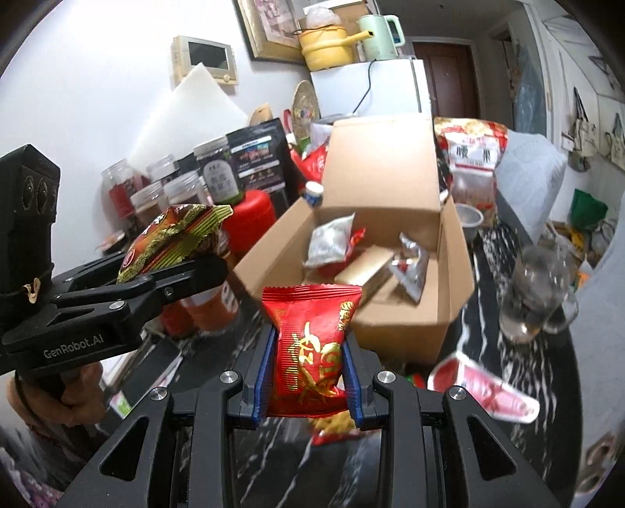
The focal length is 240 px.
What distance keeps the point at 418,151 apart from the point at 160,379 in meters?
0.62

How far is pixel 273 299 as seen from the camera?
0.12 meters

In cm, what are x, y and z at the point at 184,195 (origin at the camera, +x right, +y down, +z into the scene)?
(-17.9, -10.3, 30.7)

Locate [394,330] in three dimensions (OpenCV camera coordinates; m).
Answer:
(0.087, 0.064, 0.224)

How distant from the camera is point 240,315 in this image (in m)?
0.40

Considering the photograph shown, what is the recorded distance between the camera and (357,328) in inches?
9.47

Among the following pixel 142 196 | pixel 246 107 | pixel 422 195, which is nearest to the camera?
pixel 142 196

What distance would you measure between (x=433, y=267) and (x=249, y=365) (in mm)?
381

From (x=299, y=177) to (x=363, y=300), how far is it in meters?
0.29

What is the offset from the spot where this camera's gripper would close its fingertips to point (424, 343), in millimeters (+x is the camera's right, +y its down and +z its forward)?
(125, 47, 100)

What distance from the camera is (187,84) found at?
400 millimetres

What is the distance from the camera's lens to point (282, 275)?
1.184ft

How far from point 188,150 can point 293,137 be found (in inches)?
14.54

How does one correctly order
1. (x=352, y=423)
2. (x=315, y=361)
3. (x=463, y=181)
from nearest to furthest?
1. (x=315, y=361)
2. (x=352, y=423)
3. (x=463, y=181)

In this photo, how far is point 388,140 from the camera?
42.9 centimetres

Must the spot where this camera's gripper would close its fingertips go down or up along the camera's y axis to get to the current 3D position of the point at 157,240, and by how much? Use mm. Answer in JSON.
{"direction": "up", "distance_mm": 50}

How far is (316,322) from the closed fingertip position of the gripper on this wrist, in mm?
26

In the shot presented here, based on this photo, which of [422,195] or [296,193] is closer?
[422,195]

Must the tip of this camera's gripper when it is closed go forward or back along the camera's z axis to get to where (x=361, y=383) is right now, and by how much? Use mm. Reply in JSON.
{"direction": "back", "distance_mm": 56}

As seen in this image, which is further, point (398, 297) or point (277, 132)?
point (277, 132)

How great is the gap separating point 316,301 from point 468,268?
181mm

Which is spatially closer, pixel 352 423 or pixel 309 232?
pixel 352 423

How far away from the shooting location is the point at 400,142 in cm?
41.7

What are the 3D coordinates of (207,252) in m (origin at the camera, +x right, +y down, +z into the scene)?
(-0.055, -0.008, 0.124)

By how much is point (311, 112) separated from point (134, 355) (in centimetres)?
86.1

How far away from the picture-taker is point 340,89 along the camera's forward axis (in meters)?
0.85

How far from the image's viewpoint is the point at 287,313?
11.3 centimetres
